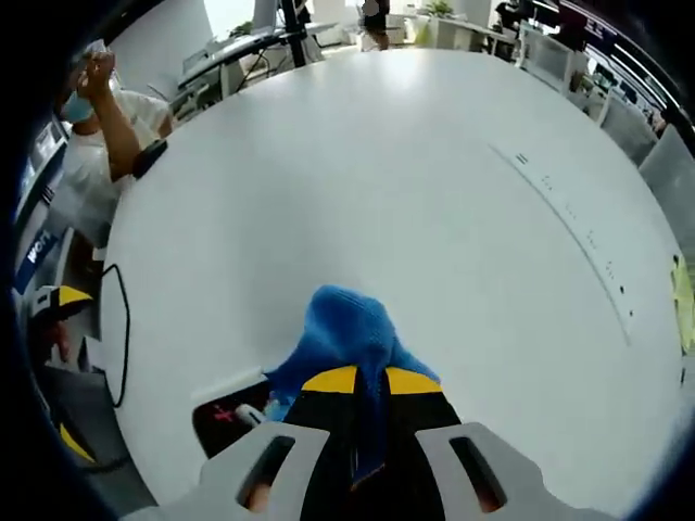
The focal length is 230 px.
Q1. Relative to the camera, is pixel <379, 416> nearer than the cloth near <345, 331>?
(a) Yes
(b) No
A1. (a) Yes

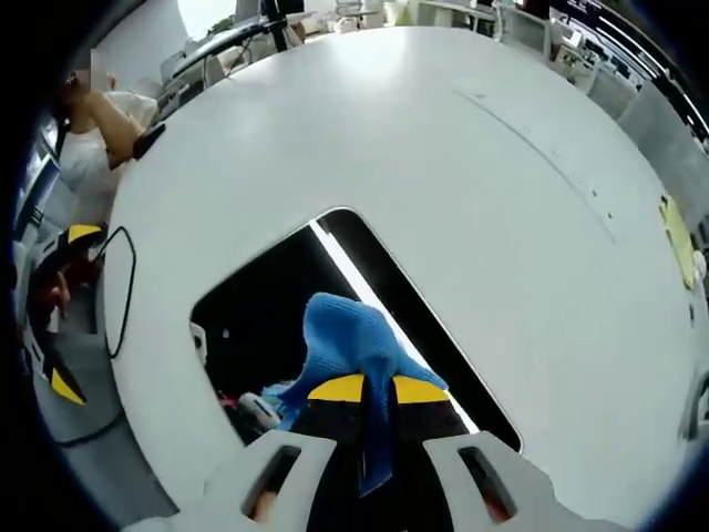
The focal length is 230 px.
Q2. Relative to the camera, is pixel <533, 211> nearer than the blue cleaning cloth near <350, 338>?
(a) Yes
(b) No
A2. (b) No

